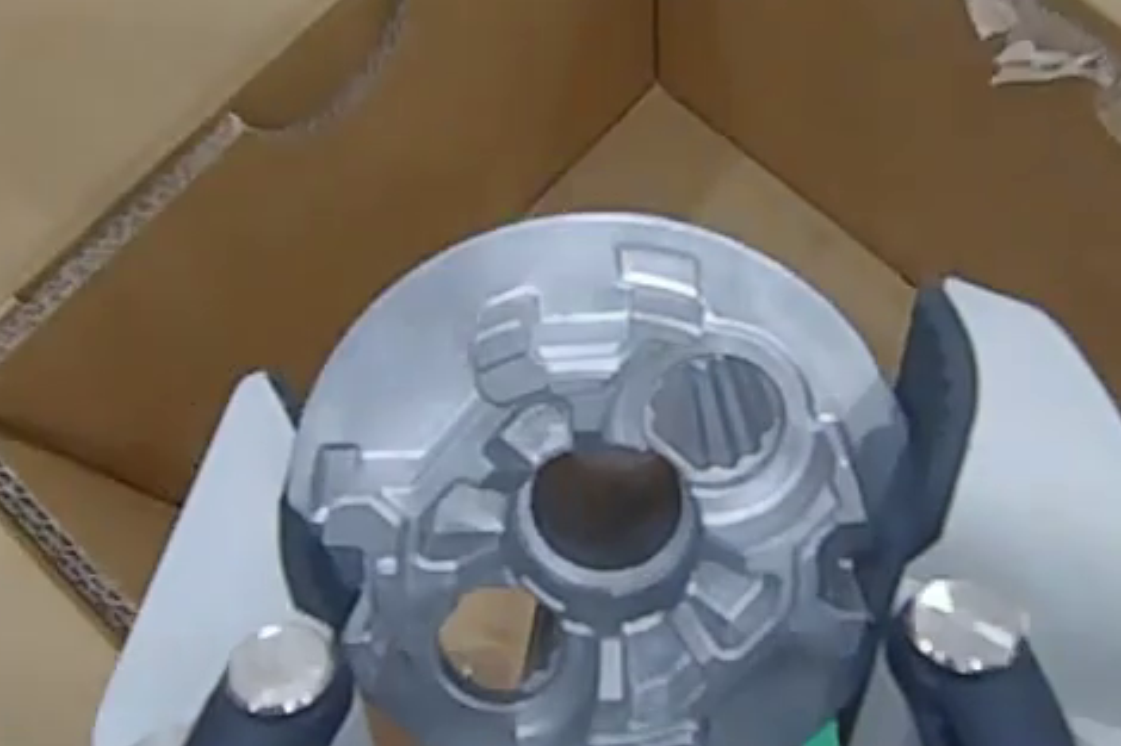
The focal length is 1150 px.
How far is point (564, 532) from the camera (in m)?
0.105
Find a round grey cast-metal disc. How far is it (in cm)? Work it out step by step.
Pixel: (597, 461)
Endpoints: (294, 459), (857, 552)
Size in pixels = sqrt((857 - 294)**2 + (552 - 459)**2) = 571 px
Real size ~ 5.1 cm
Distance from the camera = focal length * real size / size in pixels = 1150 * 5.1 / 571 = 10.3 cm
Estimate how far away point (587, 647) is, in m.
0.107
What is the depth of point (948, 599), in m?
0.085
